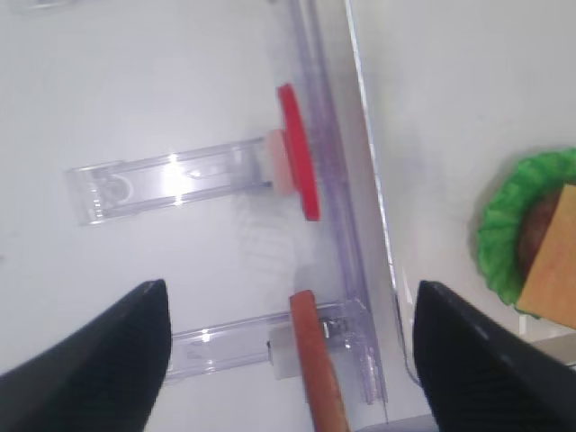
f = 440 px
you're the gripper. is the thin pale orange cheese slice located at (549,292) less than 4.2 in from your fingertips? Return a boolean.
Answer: False
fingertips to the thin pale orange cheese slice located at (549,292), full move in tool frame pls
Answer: Right 6.4 in, down 3.5 in, forward 5.2 in
